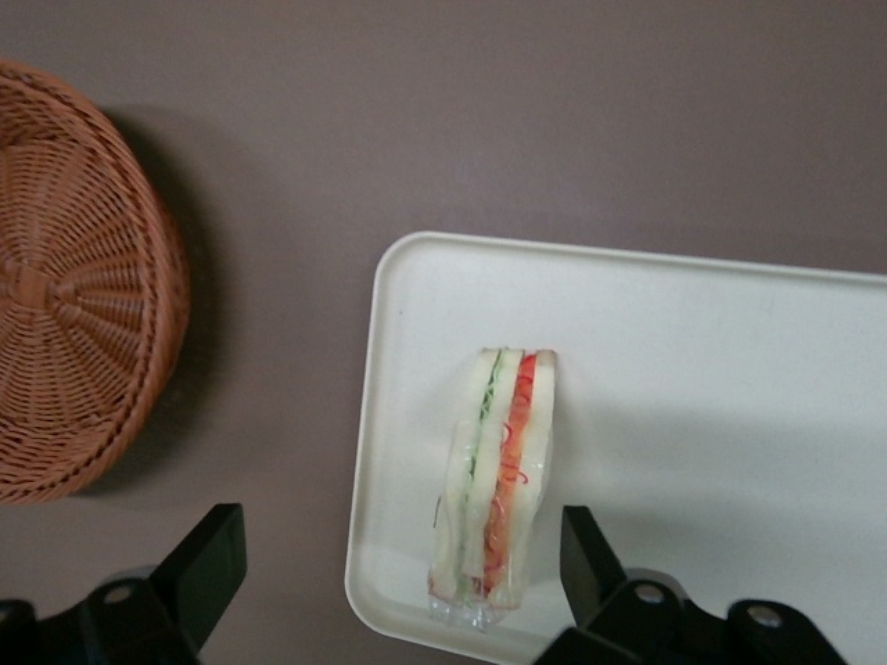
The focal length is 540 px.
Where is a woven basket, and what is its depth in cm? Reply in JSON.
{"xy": [93, 273], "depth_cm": 37.8}
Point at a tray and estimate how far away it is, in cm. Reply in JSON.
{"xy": [722, 414], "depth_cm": 31.0}
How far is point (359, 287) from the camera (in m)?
0.35
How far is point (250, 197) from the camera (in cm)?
36.7
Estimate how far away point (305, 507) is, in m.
0.37
